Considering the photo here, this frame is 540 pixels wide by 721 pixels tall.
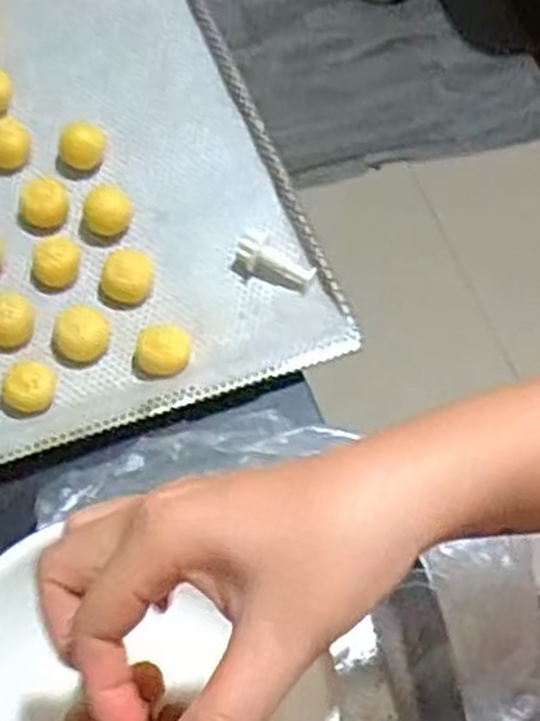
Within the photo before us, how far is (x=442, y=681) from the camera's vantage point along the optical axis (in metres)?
0.443

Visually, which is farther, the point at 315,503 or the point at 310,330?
the point at 310,330

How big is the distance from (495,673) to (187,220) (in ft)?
1.086

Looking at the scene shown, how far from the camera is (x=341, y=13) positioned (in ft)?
6.115

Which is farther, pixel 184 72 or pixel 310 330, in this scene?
pixel 184 72

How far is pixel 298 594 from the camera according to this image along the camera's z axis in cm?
26.6

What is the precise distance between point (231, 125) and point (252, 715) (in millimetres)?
454

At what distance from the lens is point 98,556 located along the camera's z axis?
0.295m

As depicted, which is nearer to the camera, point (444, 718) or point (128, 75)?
point (444, 718)

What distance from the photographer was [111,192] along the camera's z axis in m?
0.578

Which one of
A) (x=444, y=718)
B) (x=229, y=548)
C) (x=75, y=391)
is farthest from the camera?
(x=75, y=391)

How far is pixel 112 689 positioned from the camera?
281 mm

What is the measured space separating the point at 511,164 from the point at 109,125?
48.21 inches

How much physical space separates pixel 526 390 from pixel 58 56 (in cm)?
45.9

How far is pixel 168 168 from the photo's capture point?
61.7cm

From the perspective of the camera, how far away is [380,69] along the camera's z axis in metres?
1.826

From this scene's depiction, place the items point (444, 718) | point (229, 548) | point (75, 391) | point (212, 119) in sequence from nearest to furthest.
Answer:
point (229, 548), point (444, 718), point (75, 391), point (212, 119)

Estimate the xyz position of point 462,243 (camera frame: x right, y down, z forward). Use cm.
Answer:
(33.9, -19.8, 168.0)

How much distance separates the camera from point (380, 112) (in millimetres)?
1788

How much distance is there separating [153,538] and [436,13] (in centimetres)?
177.1

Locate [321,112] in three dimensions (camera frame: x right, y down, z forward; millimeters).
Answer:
(91, -439, 1758)

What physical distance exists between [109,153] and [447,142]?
49.47 inches

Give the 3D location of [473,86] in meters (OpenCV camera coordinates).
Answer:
(0.372, -0.491, 1.791)
